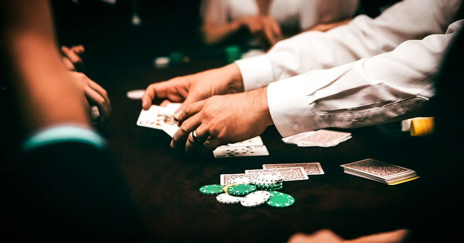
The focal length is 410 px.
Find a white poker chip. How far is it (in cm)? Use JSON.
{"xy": [255, 199], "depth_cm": 52.0}
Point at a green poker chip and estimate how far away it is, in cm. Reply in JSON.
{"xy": [241, 189], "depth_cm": 53.9}
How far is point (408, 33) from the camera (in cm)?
80.7
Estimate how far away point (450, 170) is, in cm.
46.6
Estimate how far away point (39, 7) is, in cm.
46.3
